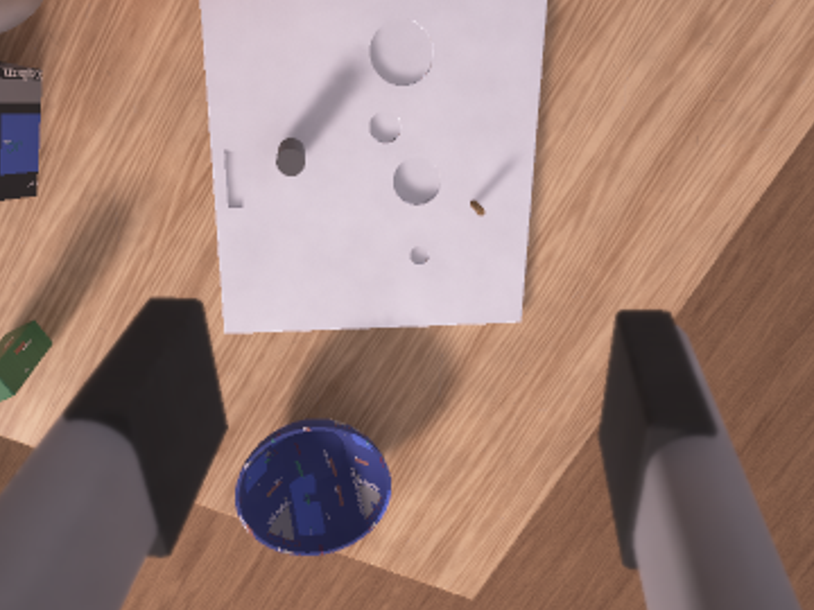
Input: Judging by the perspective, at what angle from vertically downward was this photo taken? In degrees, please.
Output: 23 degrees
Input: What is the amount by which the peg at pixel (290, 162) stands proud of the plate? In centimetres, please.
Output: 3.6 cm
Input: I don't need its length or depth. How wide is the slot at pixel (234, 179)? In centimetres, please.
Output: 0.9 cm
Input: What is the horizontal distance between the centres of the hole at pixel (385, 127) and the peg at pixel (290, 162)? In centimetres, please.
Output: 5.7 cm
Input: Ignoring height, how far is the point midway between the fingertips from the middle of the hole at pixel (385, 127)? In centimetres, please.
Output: 3.2 cm
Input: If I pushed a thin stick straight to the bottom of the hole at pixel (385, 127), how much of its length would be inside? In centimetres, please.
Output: 0.5 cm
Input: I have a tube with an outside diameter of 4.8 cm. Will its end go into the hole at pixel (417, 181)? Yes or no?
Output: no
